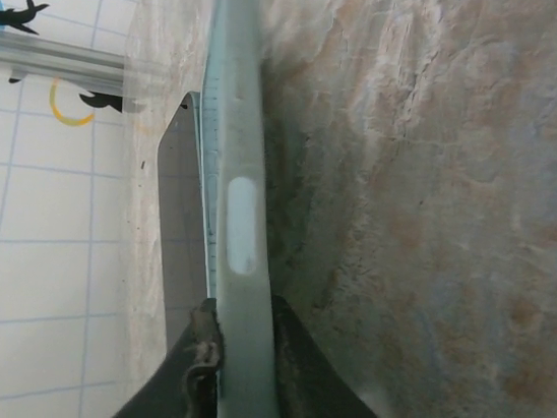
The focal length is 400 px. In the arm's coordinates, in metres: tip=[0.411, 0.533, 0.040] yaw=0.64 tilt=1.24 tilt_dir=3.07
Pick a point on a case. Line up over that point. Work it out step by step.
Case: at (237, 133)
Going straight down, the gripper lands at: (332, 313)
Error right in the image ≈ 0.006 m, after correcting for the viewing angle (in raw pixels, the point is left of the landing spot)
Error up in the image ≈ 0.044 m
Image right, in the arm's axes = (cos(yaw), sin(yaw)) = (cos(0.64), sin(0.64)) = (0.802, 0.597)
Image up, in the arm's axes = (-sin(yaw), cos(yaw)) = (-0.597, 0.802)
Move = error right × image right + error up × image up = 0.006 × (0.802, 0.597) + 0.044 × (-0.597, 0.802) = (-0.021, 0.039) m
New position = tip + move = (0.411, 0.533) + (-0.021, 0.039) = (0.390, 0.572) m
Length of the move = √((-0.021)² + 0.039²) = 0.044 m
Lined up before moving (within 0.02 m)? 0.044 ≥ 0.02, so no
